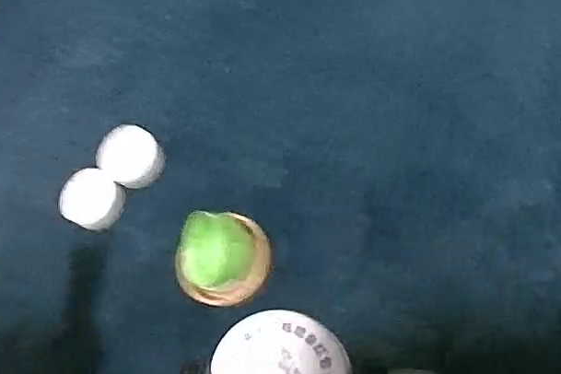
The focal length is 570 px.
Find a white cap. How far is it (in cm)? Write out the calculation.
Pixel: (132, 157)
Opposite edges: (112, 178), (151, 134)
Apparent span = √((151 - 112)² + (178 - 134)²) = 59 px
Actual span ≈ 3.1 cm
Distance from the camera = focal length · actual span / apparent span = 570 · 3.1 / 59 = 29.9 cm
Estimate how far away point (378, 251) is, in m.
0.226
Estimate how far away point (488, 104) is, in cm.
22.8
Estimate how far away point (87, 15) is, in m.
0.360
